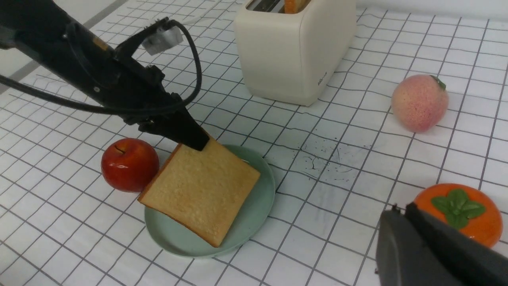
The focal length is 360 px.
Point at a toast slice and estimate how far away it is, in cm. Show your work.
Pixel: (198, 190)
Edges: (178, 222), (224, 146)
Span in the image = sqrt((224 - 178)**2 + (222 - 146)**2) = 89 px
Actual span ~ 11.3 cm
Depth = focal length * actual span / span in the image = 360 * 11.3 / 89 = 45.7 cm
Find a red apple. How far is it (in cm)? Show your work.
Pixel: (129, 162)
Edges: (112, 186), (146, 142)
Span in the image = sqrt((146 - 112)**2 + (186 - 142)**2) = 56 px
Actual span ~ 7.9 cm
Depth = focal length * actual span / span in the image = 360 * 7.9 / 56 = 50.8 cm
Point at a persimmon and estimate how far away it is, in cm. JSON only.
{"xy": [459, 205], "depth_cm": 38.5}
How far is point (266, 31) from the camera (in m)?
0.515
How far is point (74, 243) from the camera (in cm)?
51.6
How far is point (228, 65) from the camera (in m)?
0.749
